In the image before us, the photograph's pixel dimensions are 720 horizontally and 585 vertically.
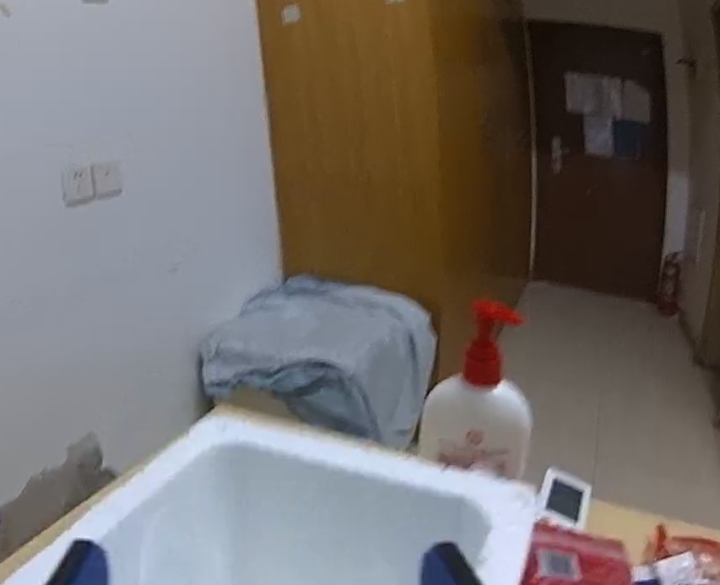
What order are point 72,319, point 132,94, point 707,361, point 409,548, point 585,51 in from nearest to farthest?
point 409,548 < point 72,319 < point 132,94 < point 707,361 < point 585,51

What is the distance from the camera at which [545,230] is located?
377.8cm

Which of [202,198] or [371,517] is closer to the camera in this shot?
[371,517]

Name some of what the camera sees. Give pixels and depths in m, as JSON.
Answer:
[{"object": "lotion pump bottle", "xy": [478, 412], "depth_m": 0.330}, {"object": "white foam box", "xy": [262, 513], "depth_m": 0.245}]

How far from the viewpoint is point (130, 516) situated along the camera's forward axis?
18.7 centimetres

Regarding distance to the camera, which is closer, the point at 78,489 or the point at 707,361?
the point at 78,489

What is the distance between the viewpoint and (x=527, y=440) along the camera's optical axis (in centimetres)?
33.4

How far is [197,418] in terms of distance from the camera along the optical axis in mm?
1480

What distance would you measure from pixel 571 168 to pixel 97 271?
3415 mm

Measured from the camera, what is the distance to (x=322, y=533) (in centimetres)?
23.3

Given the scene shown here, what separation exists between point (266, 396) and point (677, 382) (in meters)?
2.159

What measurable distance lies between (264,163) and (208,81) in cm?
36.6

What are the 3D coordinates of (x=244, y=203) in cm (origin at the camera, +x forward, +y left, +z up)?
(161.7, 35.7, 29.1)

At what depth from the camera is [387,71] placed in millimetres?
1486

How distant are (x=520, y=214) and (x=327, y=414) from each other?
230.2 centimetres

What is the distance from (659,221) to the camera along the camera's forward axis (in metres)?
3.360

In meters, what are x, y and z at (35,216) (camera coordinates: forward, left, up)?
(0.957, 0.679, 0.200)

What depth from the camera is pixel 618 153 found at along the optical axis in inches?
133.27
